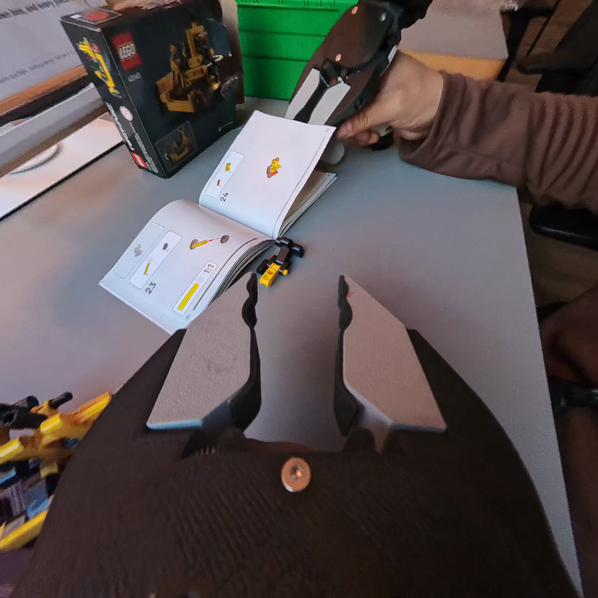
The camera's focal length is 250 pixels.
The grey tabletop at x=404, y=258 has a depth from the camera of 0.226 meters.
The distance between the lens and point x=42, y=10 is 0.228 meters.
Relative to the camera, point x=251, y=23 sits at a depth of 0.330 meters.
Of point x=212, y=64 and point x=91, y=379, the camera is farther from point x=212, y=64.
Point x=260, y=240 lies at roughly 0.211 meters from the camera.
